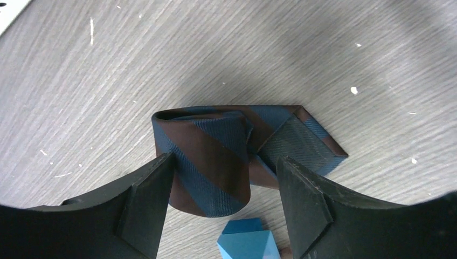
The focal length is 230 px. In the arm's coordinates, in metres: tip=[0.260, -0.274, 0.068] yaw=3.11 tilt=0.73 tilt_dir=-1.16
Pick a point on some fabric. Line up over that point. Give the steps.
Fabric: pixel (227, 141)
Spot straight below the gripper: (223, 158)
Offset right in the picture ~ 0.005 m
Offset up in the picture ~ 0.013 m
Picture right, in the arm's axes = (cos(yaw), sin(yaw)) = (cos(3.11), sin(3.11)) = (-1.000, 0.032)
Picture up, in the arm's axes = (-sin(yaw), cos(yaw)) = (-0.032, -1.000)
Move = offset right * picture right + offset up * picture up = 0.005 * (-1.000, 0.032) + 0.013 * (-0.032, -1.000) = (-0.005, -0.013) m
New position = tip + move = (0.260, -0.274) + (-0.005, -0.013) = (0.255, -0.287) m
Length of the move = sqrt((-0.005)**2 + (-0.013)**2) = 0.014 m
Already lined up (within 0.02 m)? 0.014 < 0.02, so yes
